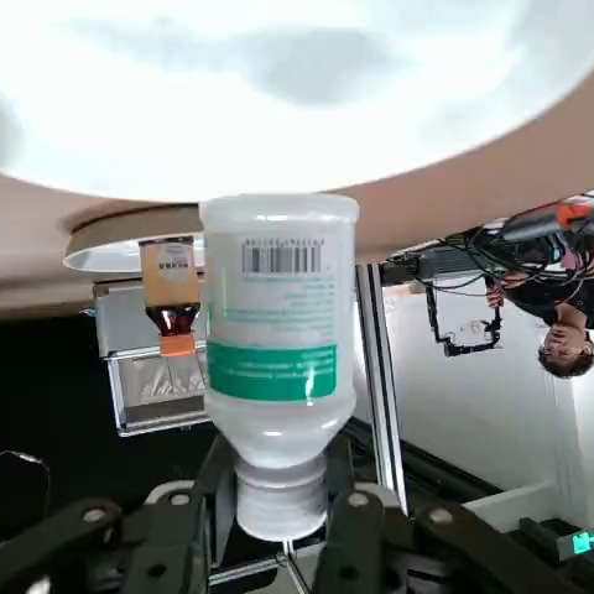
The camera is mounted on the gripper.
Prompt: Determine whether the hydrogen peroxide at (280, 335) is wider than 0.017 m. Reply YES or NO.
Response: YES

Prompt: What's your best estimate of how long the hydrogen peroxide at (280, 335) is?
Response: Approximately 9.9 cm.

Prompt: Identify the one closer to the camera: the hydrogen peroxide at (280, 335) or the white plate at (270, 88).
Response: It looks like the hydrogen peroxide is nearer.

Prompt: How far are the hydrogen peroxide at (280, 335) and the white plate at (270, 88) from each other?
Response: They're about 8.7 cm apart.

